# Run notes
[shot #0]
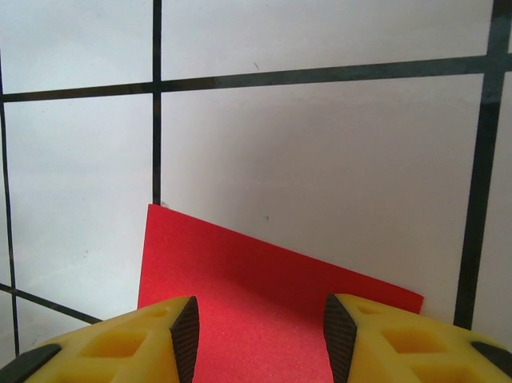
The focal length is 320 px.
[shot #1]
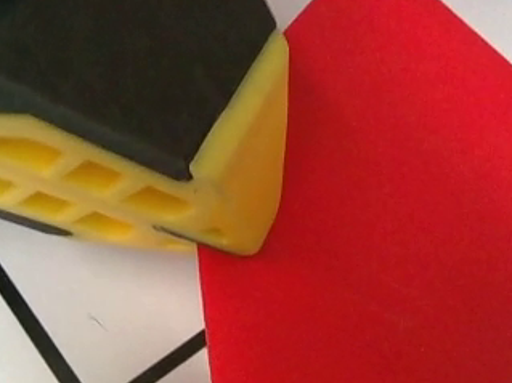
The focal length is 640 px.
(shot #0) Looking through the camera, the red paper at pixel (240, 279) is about four inches away.
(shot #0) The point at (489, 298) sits three inches from the camera.
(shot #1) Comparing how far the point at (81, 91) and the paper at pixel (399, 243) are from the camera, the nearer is the point at (81, 91).
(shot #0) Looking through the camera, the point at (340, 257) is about four inches away.
